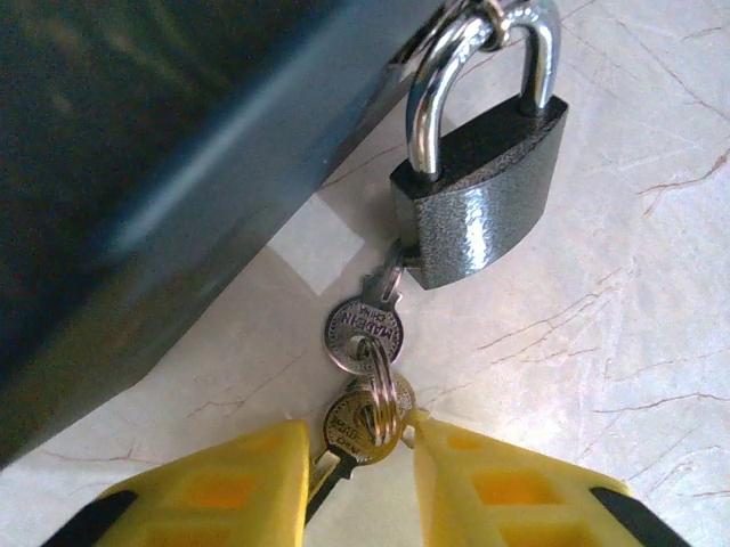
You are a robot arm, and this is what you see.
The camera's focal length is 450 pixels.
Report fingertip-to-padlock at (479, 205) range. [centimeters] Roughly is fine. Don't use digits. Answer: five centimetres
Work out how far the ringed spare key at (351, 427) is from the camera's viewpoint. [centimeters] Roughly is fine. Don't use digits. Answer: nine centimetres
